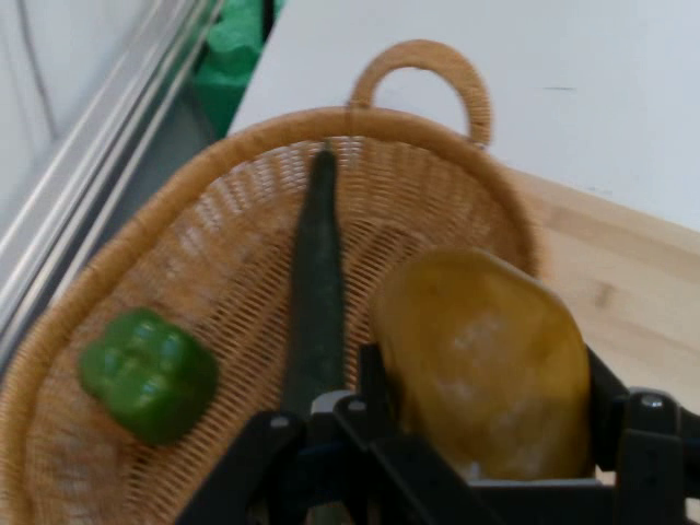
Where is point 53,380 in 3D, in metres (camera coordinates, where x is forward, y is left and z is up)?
(0.411, 0.183, -0.073)

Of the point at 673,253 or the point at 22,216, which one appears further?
the point at 22,216

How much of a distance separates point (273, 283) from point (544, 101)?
0.967ft

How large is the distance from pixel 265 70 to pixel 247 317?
1.027 feet

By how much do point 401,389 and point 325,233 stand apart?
0.918 ft

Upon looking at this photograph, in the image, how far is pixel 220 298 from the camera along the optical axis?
0.48 metres

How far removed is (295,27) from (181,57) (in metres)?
0.17

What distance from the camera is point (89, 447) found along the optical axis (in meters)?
0.42

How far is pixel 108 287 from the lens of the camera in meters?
0.43

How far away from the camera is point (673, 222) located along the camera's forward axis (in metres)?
0.47

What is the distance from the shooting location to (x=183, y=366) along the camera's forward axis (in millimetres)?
386

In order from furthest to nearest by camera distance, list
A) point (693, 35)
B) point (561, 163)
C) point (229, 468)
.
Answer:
point (693, 35) > point (561, 163) > point (229, 468)

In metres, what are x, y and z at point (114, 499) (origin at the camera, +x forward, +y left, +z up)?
(0.404, 0.143, -0.144)

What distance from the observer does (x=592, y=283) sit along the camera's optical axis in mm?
455

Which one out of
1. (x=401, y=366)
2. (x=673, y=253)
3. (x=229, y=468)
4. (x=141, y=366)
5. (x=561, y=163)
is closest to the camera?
(x=229, y=468)

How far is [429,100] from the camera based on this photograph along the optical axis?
0.61 meters

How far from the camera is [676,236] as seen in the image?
0.47 meters

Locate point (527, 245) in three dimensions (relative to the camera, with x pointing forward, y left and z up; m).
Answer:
(0.394, -0.105, 0.010)

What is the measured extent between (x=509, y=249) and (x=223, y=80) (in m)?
0.53

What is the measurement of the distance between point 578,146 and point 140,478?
0.41 m

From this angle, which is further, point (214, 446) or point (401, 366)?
point (214, 446)

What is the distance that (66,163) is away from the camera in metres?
0.67

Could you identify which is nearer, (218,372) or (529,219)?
(529,219)
